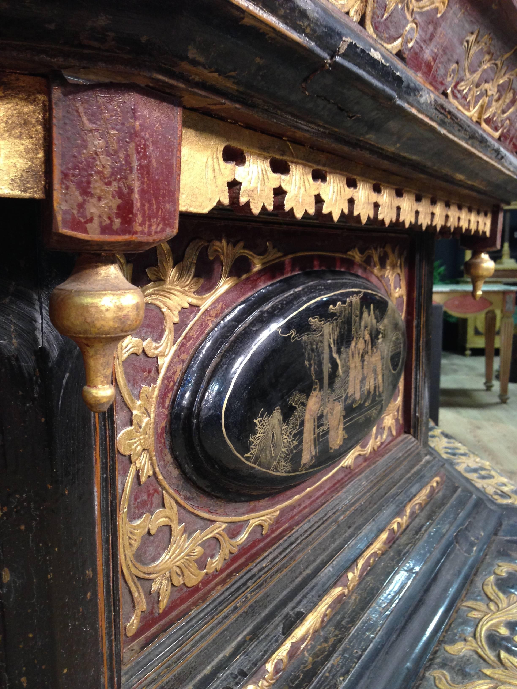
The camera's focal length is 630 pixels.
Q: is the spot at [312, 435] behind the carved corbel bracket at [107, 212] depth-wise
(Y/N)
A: Y.
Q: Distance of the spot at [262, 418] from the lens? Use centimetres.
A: Depth: 48.4 centimetres.
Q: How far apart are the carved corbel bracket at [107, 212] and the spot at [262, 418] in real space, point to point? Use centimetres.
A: My estimate is 24.3 centimetres.
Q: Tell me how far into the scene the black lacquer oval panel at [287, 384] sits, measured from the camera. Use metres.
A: Depth: 0.503 metres.
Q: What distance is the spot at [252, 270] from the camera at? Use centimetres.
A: 49.6 centimetres from the camera.
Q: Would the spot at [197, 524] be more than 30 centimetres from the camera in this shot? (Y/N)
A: Y.
